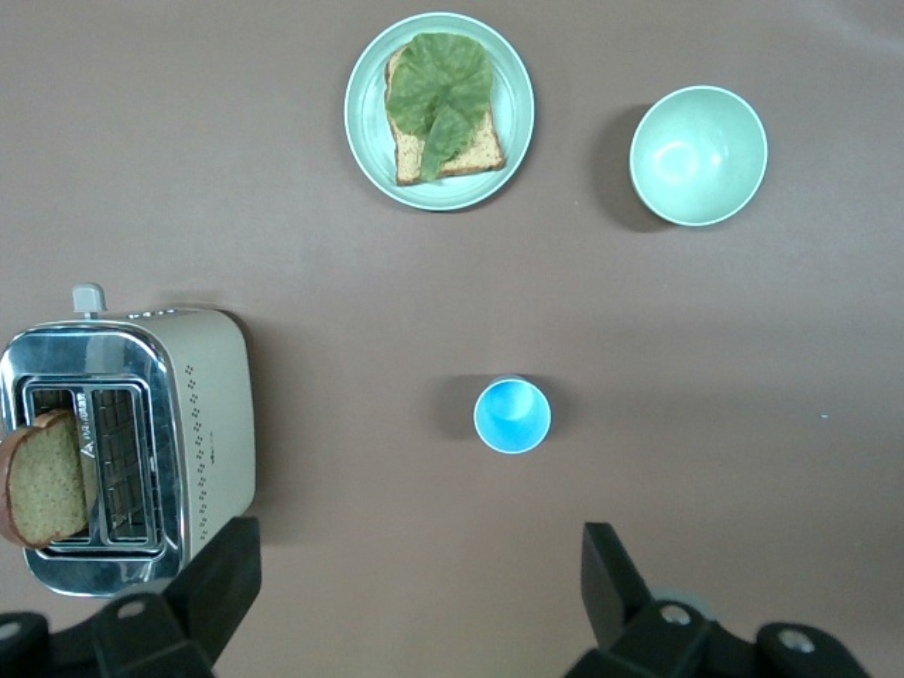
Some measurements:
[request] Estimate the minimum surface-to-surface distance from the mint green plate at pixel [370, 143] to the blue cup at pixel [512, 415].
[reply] 0.189 metres
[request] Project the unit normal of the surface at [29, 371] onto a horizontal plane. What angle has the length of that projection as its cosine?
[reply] 85 deg
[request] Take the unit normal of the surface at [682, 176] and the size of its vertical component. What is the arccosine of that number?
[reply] 2 deg
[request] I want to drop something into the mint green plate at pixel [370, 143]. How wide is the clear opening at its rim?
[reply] 0.184 metres
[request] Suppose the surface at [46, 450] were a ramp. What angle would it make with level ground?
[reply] 69 deg
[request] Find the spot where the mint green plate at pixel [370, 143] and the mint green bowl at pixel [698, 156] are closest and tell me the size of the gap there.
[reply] 0.101 metres
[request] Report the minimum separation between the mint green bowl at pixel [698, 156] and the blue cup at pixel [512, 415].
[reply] 0.225 metres
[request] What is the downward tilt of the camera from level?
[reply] 83 deg
